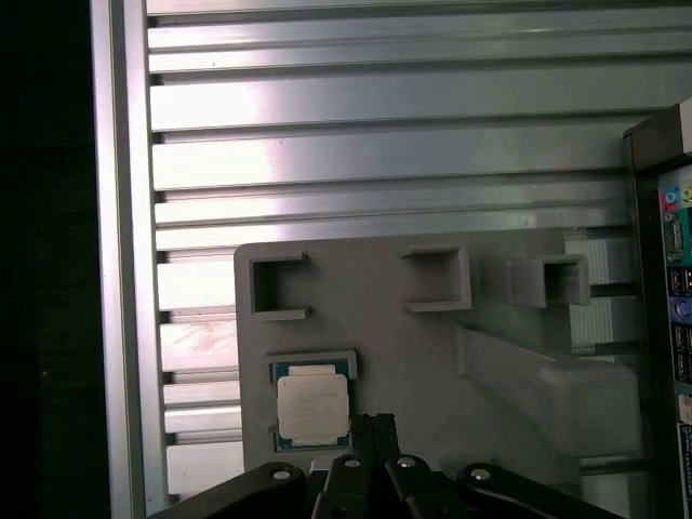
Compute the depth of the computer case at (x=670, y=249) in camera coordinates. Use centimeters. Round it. The distance between the lens and the computer case at (x=670, y=249) is 26 cm.
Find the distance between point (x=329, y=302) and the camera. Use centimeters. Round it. From the viewpoint of this photo, point (x=329, y=302) is 28 cm away.
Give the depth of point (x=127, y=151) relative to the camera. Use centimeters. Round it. Point (x=127, y=151) is at a depth of 28 cm.
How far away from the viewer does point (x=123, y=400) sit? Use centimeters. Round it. The camera sees point (x=123, y=400) at a depth of 28 cm.
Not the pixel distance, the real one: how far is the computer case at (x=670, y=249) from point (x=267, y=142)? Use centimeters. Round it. In the real scene, the computer case at (x=670, y=249) and point (x=267, y=142) are separated by 26 cm, point to point.
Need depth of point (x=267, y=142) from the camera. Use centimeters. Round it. The distance from the camera to point (x=267, y=142) is 28 cm.
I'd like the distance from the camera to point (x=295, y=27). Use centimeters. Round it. Along the camera's viewing axis, point (x=295, y=27) is 29 cm out.
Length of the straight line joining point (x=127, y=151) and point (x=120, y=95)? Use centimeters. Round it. The actual distance between point (x=127, y=151) and point (x=120, y=95) is close to 4 cm.
